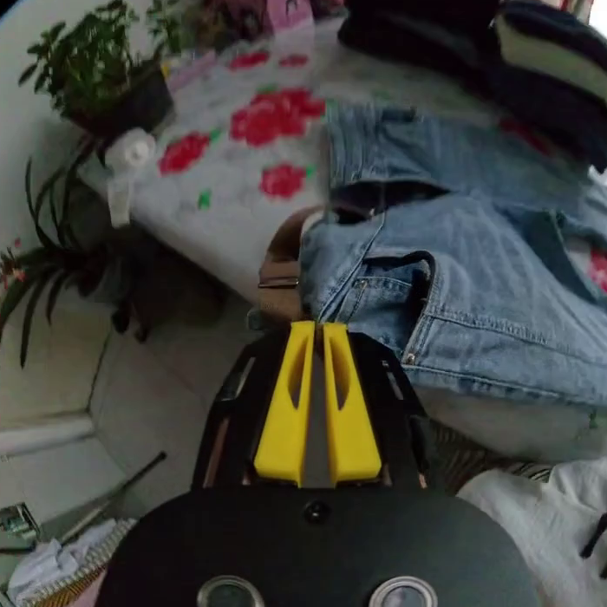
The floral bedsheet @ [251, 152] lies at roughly 35.0 centimeters from the camera.
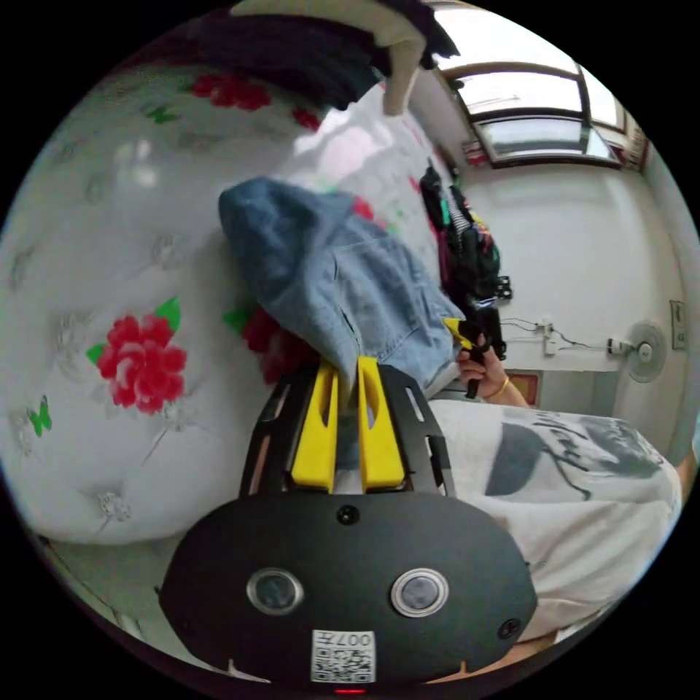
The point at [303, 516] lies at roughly 4.4 centimeters from the camera.
